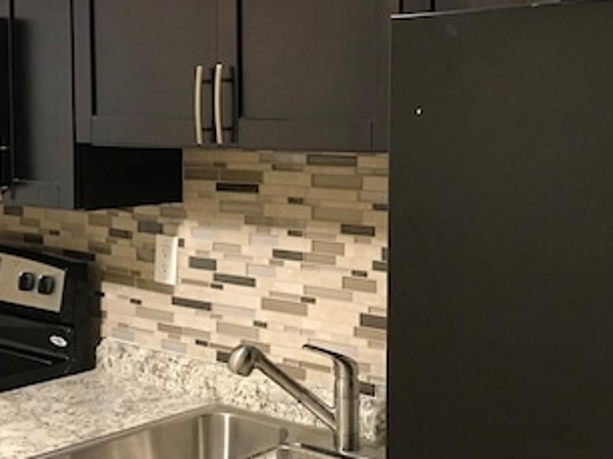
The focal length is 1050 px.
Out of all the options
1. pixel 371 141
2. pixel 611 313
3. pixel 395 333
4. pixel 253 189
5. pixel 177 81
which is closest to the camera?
pixel 611 313

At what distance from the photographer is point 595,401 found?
1013 mm

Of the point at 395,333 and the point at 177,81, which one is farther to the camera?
the point at 177,81

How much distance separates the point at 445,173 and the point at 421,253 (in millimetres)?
94

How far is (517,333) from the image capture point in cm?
107

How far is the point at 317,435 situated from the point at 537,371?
1208 millimetres

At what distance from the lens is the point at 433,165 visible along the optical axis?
3.71 feet

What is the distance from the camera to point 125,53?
2.10m

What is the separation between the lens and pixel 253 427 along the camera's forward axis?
230 cm

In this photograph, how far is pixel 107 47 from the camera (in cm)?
213

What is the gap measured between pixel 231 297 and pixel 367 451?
20.5 inches

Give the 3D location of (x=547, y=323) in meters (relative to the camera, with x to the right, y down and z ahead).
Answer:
(0.24, 0.09, 1.04)

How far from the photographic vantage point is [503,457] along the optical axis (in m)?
1.09

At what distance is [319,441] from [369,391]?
0.15m

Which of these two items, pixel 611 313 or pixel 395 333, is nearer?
pixel 611 313

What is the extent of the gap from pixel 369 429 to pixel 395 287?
3.38 feet

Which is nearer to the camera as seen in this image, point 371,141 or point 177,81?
point 371,141

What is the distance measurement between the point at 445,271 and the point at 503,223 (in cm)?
9

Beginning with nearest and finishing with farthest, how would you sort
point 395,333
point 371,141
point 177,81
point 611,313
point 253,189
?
1. point 611,313
2. point 395,333
3. point 371,141
4. point 177,81
5. point 253,189

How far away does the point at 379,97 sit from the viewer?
65.1 inches

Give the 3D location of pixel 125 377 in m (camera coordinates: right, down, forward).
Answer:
(-0.44, 0.36, 2.64)

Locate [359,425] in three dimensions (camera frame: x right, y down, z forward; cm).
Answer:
(11, 39, 212)

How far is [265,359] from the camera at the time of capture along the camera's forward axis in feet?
6.88
